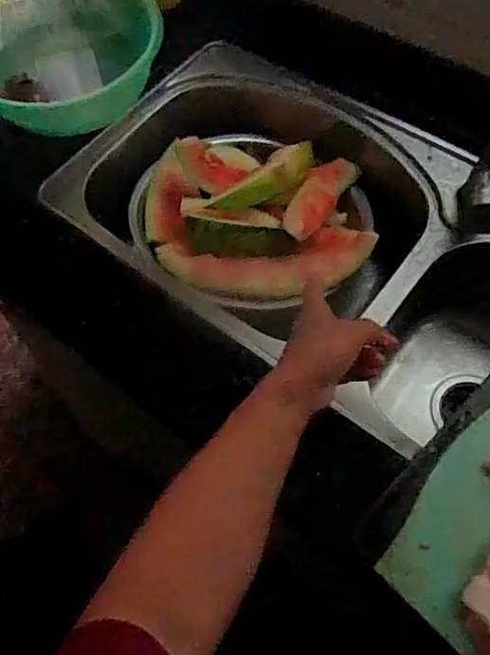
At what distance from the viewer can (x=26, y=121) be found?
0.69m

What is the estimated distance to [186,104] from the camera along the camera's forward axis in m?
0.84

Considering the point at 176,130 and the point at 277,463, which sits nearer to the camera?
the point at 277,463

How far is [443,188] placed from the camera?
0.74 m

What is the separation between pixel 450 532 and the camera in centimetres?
50.0

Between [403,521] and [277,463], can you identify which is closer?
[277,463]

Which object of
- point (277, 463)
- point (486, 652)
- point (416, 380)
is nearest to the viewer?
point (277, 463)

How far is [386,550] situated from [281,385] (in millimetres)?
213

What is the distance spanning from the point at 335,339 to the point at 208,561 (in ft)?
0.68

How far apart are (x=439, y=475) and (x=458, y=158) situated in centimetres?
46.2

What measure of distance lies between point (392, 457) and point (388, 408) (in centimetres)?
24.0

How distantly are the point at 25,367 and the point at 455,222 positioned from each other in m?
1.19

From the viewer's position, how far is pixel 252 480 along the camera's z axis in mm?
355

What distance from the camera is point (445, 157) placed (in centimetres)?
75.7

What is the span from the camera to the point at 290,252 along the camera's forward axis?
2.470 feet

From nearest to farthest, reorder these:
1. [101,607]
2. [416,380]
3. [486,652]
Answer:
1. [101,607]
2. [486,652]
3. [416,380]

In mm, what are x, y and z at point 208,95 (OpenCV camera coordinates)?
(-59, -367, 834)

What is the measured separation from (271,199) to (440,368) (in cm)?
35.3

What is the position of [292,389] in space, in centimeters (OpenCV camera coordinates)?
(3.5, 4.7, 40.0)

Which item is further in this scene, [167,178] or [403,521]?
[167,178]

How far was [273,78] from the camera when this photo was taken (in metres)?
0.85

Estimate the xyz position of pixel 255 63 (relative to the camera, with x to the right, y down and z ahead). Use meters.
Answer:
(0.016, -0.427, 0.855)

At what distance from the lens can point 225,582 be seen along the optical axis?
12.84 inches
